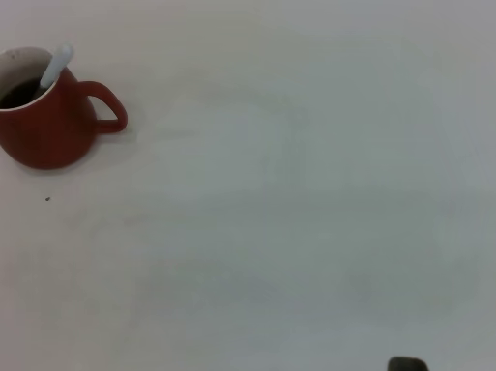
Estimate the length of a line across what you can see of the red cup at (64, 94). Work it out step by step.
True span ~ 11.6 cm
Edge pixels: (64, 46), (64, 166)
Span in the image = 166 - 46 = 120 px
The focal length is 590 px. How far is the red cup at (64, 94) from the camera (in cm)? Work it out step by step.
Depth = focal length * true span / span in the image = 590 * 11.6 / 120 = 57.0 cm
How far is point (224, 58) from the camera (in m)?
0.661
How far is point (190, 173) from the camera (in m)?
0.585
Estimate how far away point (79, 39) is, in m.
0.679
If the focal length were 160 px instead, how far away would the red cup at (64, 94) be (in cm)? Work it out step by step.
Depth = focal length * true span / span in the image = 160 * 11.6 / 120 = 15.5 cm
